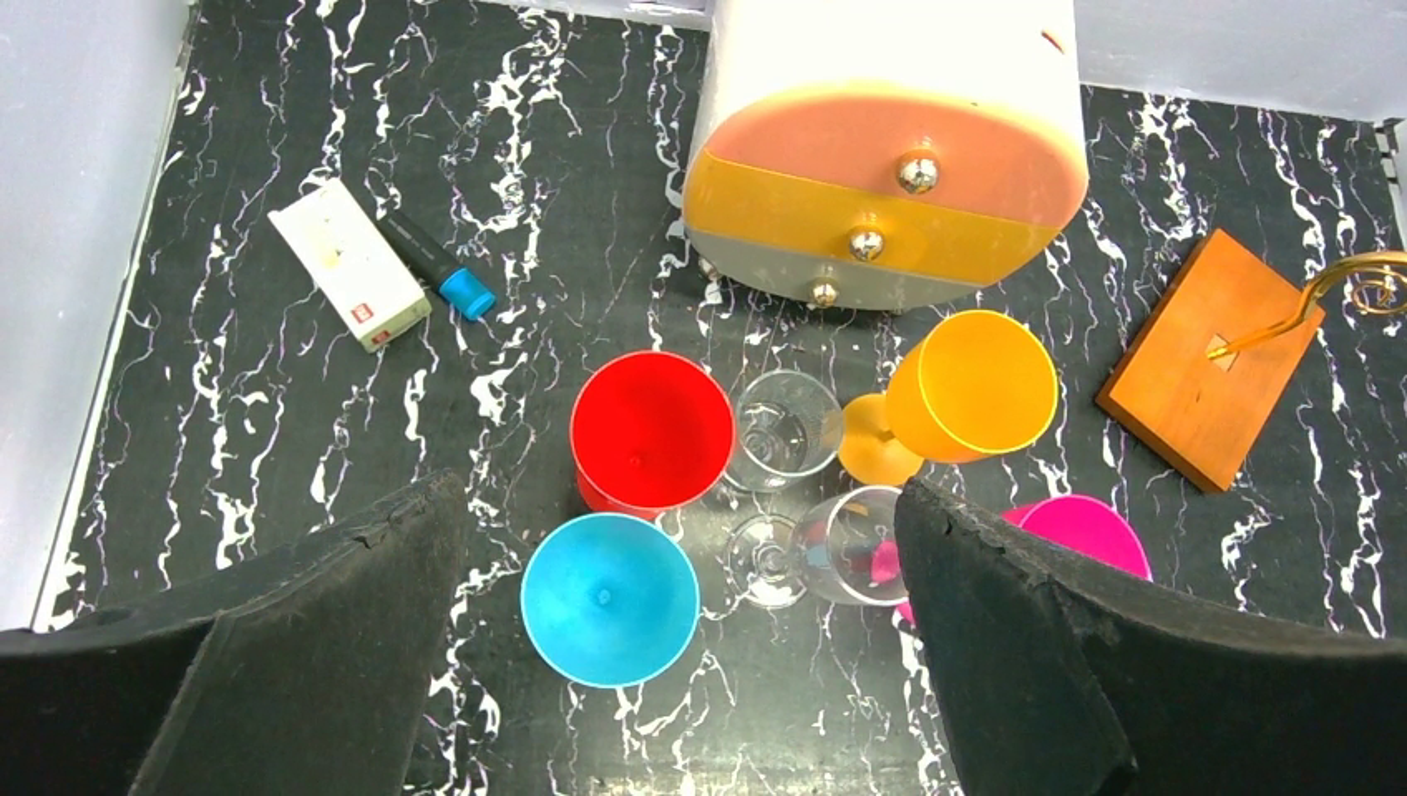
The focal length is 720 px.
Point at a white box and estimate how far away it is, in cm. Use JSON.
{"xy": [369, 286], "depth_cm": 49.6}
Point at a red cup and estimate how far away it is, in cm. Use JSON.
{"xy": [652, 413], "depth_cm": 42.8}
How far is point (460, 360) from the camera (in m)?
0.529
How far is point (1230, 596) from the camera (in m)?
0.568
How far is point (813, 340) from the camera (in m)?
0.573
